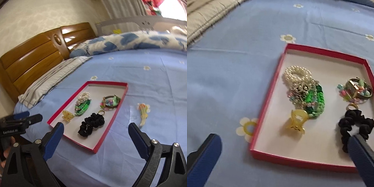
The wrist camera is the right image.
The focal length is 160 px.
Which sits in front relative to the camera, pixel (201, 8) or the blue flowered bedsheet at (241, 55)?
That's the blue flowered bedsheet at (241, 55).
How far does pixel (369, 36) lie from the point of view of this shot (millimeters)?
Its depth is about 512 millimeters.
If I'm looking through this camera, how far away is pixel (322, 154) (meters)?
Approximately 0.221 meters.
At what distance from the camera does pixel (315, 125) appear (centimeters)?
Close to 25.8 centimeters.
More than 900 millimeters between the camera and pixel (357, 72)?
no
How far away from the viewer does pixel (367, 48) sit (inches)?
Roughly 17.7 inches from the viewpoint.
